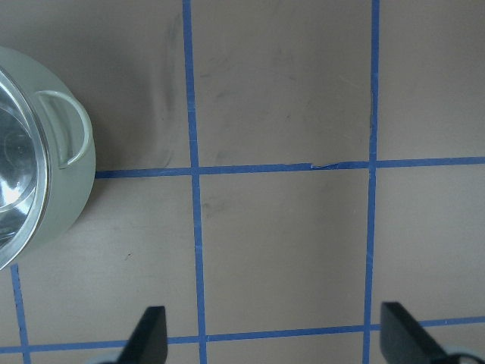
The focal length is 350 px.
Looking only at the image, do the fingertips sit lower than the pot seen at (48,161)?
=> yes
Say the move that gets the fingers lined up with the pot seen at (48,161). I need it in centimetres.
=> left: 19.0 and up: 6.3
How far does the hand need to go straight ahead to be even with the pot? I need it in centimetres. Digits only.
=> 16.3
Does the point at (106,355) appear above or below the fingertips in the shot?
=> below
